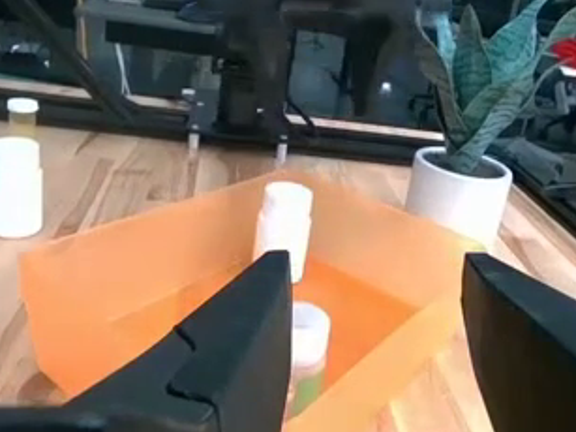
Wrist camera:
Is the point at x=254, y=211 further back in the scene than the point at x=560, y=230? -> No.
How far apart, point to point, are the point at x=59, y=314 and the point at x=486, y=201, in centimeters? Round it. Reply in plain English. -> That's roughly 38 cm.
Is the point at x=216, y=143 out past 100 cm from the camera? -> No.
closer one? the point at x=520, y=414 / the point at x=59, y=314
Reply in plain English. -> I'd say the point at x=520, y=414.
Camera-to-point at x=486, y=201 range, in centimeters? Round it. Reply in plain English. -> 54 cm or so.
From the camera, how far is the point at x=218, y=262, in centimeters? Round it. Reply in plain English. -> That's 47 cm.
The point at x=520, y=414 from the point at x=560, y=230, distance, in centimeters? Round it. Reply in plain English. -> Approximately 62 cm.
